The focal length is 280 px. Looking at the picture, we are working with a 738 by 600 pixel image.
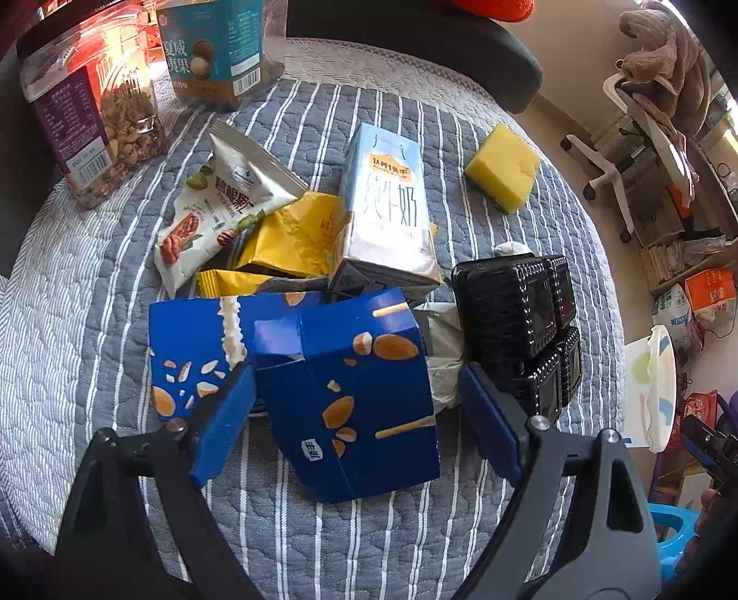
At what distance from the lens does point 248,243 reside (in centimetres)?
14.5

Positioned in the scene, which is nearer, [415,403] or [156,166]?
[415,403]

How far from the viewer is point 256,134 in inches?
7.48

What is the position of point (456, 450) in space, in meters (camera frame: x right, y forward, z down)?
(0.061, 0.149, 0.097)

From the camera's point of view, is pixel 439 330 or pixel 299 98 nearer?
pixel 439 330

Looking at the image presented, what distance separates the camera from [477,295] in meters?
0.130

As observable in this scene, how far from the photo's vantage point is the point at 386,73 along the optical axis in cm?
25.9

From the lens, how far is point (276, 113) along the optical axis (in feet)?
0.657

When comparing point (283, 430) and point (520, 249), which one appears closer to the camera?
point (283, 430)

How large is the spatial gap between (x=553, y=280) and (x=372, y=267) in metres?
0.110

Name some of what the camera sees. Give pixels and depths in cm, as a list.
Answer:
- yellow wrapper [290, 235]: 15.7 cm
- yellow sponge [502, 166]: 20.5 cm
- white nut packet [216, 216]: 15.0 cm
- flattened blue box [193, 360]: 11.2 cm
- striped quilt [115, 286]: 13.3 cm
- torn blue snack box [350, 396]: 10.8 cm

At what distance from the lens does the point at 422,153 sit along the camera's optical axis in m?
0.226

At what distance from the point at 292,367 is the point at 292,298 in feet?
0.131

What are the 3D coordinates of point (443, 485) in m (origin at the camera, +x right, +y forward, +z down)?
(0.052, 0.140, 0.118)

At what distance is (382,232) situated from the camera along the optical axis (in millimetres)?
130

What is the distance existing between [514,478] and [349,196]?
0.134 m

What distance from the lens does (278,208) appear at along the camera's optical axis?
14.4cm

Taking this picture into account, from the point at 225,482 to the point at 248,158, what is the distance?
0.185 m
